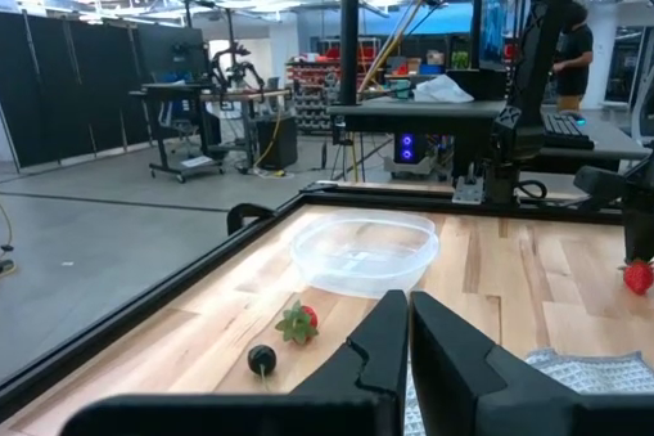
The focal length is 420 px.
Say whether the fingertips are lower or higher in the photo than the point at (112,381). Higher.
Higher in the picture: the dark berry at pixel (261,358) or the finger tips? The finger tips.
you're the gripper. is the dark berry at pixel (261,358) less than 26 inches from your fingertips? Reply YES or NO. YES.
